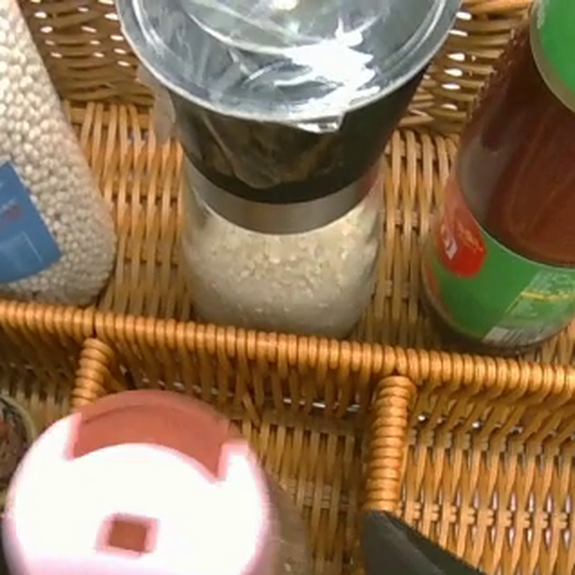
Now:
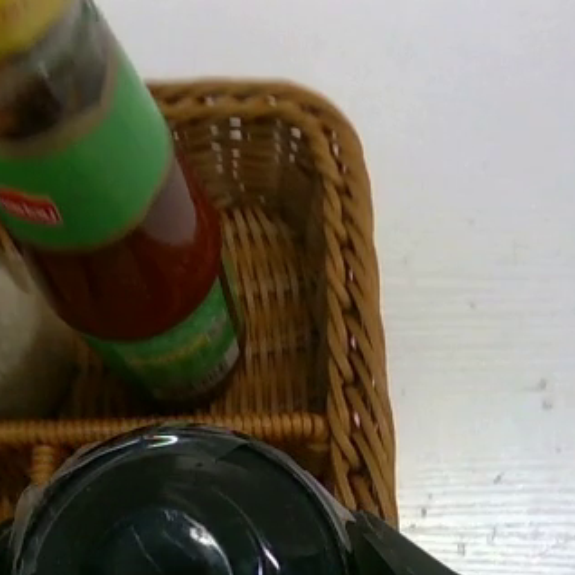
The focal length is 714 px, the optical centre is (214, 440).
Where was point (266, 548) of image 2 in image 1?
out of view
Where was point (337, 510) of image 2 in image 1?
moved
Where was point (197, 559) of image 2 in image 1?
out of view
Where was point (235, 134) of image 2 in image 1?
out of view
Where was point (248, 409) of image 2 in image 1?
[568, 368]
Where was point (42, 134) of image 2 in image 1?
out of view
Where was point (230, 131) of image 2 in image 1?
out of view
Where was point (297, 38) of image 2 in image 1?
out of view
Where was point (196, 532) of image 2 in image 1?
out of view
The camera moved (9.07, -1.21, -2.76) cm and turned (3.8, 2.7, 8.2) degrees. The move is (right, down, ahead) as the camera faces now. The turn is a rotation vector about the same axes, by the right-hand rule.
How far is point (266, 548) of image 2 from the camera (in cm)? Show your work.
Same point in image 1: out of view, so can't triangulate
Estimated depth ≈ 10.7 cm
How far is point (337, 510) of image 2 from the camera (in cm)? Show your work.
Same point in image 1: it moved, so can't triangulate
Estimated depth ≈ 11.9 cm
